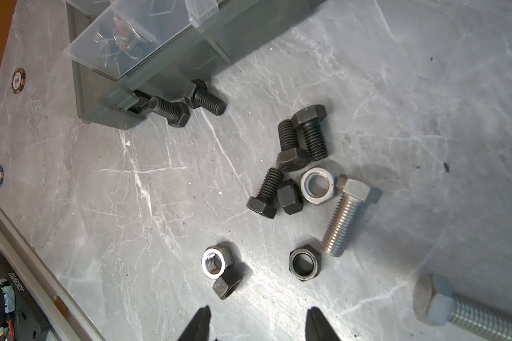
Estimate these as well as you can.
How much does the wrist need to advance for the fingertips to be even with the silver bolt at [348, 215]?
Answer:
6.3 cm.
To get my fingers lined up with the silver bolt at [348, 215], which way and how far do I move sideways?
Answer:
5.9 cm to the right.
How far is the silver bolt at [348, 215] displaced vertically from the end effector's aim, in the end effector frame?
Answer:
0.5 cm up.
